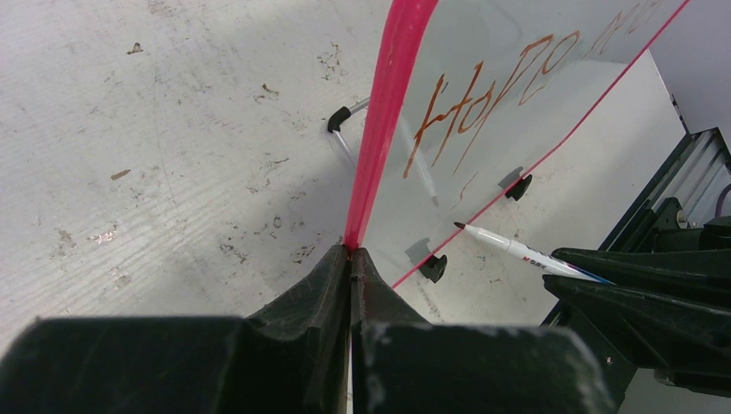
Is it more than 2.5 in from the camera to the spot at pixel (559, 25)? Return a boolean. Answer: true
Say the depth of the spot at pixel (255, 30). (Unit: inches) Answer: The depth is 12.0 in.
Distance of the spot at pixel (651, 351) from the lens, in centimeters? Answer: 22.1 cm from the camera.
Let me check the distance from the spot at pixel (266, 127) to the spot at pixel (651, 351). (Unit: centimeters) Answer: About 30.3 cm, straight-line.
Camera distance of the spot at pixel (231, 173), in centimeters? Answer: That's 28.4 cm.
